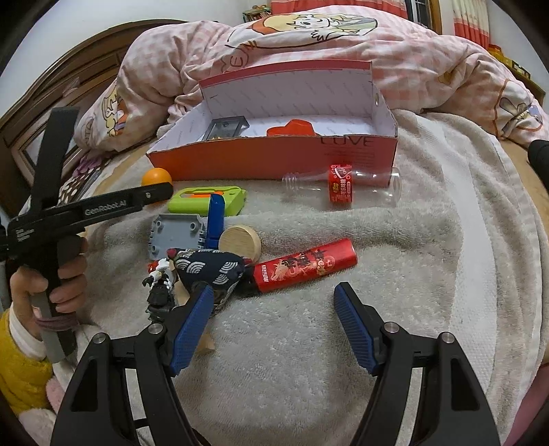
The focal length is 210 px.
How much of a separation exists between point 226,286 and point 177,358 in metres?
0.063

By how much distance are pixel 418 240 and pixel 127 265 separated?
262 mm

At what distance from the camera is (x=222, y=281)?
0.120 m

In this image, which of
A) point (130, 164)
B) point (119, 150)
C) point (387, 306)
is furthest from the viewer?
point (119, 150)

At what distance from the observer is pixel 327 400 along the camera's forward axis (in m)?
0.088

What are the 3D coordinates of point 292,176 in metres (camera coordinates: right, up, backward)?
(0.015, 0.046, -0.177)

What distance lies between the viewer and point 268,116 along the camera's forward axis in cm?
30.9

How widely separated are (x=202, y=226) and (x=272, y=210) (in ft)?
0.197

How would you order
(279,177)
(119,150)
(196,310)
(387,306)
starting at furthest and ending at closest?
(119,150), (279,177), (387,306), (196,310)

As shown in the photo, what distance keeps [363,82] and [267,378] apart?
13.32 inches

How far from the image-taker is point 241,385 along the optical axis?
101mm

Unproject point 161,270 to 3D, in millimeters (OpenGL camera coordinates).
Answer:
(-86, -31, -142)

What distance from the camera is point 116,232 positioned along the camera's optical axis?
19.7cm

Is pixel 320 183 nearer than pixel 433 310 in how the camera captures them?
No

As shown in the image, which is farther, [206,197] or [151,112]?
[151,112]

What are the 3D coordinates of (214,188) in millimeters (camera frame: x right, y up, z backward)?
(-57, 39, -190)

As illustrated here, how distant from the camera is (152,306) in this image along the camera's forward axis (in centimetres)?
11.5

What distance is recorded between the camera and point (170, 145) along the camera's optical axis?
10.03 inches

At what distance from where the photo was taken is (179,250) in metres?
0.119

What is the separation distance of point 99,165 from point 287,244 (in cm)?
66.0

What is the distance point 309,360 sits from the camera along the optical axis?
0.105m

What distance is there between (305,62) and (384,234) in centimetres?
25.1
